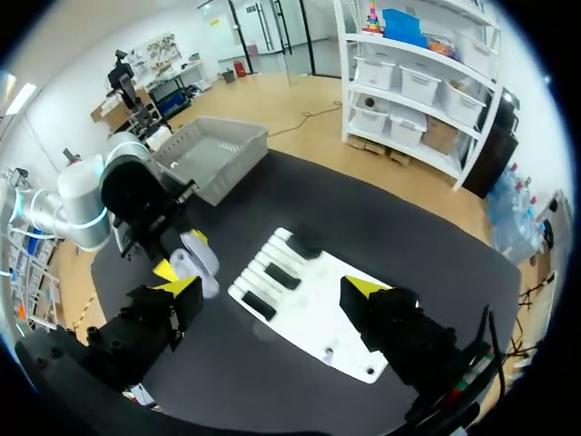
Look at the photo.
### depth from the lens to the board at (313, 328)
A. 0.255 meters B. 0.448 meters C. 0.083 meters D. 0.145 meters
A

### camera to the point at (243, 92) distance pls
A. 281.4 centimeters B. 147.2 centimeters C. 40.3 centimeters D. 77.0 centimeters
A

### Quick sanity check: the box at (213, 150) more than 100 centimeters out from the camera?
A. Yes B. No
B

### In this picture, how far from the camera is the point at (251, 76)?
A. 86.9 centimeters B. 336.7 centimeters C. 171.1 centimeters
B

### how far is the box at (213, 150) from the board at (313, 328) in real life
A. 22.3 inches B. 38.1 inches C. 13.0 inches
A

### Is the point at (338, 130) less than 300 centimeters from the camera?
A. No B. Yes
B

